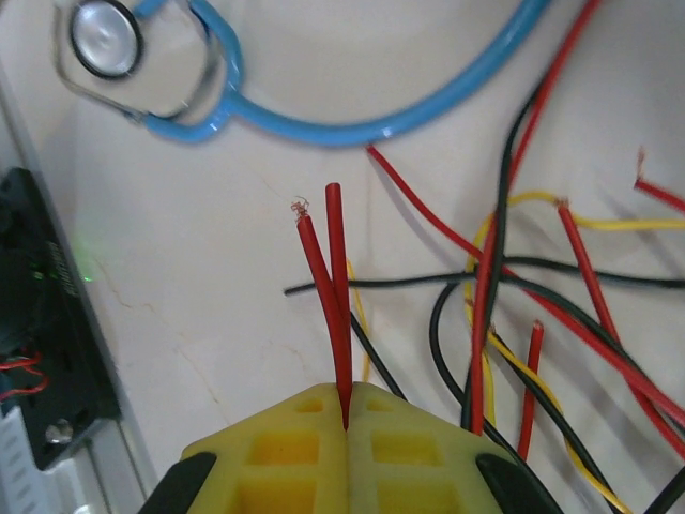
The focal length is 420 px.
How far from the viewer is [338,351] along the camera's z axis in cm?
8.6

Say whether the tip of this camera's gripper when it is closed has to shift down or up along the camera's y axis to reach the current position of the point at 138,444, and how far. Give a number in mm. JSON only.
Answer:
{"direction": "down", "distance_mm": 66}

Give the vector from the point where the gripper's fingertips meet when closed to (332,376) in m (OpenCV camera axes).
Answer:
(-0.005, 0.016, 0.080)

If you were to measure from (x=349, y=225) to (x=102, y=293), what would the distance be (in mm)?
166

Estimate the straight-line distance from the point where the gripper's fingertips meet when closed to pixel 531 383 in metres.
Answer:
0.074

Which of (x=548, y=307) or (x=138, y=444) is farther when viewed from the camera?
(x=138, y=444)

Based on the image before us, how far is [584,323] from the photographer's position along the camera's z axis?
0.128 m

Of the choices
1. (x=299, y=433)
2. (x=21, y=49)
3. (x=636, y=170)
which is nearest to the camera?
(x=299, y=433)

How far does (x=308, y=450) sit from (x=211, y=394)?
14.5 cm

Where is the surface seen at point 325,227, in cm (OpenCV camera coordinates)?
(-0.6, -1.3, 18.3)

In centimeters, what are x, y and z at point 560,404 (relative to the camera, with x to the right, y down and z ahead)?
(7.1, 4.8, 13.5)

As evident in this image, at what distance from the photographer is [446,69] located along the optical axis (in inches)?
6.52

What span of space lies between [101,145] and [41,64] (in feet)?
0.372

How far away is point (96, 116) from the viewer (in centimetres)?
27.2

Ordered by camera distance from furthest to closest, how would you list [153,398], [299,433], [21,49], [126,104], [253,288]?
[21,49]
[126,104]
[153,398]
[253,288]
[299,433]

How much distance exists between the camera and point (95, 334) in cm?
24.7

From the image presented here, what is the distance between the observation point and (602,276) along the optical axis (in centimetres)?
13.1

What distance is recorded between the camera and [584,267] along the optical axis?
12.9 centimetres

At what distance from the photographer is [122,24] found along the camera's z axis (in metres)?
0.246

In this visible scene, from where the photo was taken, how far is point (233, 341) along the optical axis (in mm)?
199

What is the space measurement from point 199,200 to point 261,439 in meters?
0.172

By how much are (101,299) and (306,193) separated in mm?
150

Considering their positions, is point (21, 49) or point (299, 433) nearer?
point (299, 433)

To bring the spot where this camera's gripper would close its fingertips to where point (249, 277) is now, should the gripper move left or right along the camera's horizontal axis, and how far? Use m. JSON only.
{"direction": "left", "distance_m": 0.044}

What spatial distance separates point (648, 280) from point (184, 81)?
0.776 ft

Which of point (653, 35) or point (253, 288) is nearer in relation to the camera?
point (653, 35)

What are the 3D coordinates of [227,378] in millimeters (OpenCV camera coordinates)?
(-53, 58, 199)
